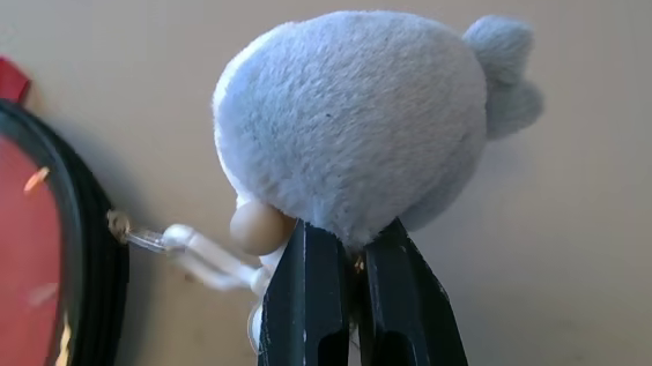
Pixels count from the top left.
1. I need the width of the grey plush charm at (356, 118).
4.9 cm
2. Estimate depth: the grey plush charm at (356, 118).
10.1 cm
